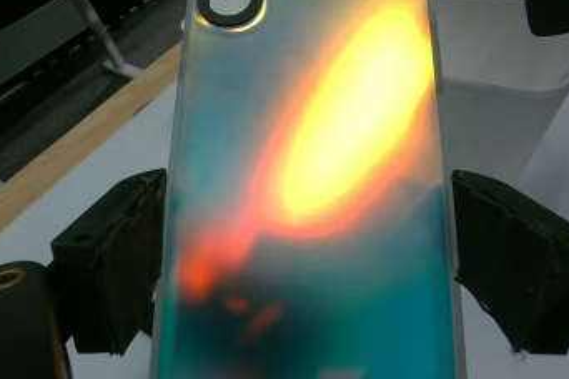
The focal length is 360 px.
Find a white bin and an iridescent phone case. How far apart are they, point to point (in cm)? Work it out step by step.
White bin: pixel (511, 70), depth ≈ 26.0 cm
Iridescent phone case: pixel (305, 283), depth ≈ 7.9 cm
Gap in the image plane ≈ 19.5 cm
Depth gap = 26.0 - 7.9 = 18.1 cm
Total distance = sqrt(gap in the image plane^2 + depth gap^2) = sqrt(19.5^2 + 18.1^2) = 26.6 cm
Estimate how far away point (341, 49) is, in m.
0.092
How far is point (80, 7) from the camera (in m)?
1.493
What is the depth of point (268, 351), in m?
0.076
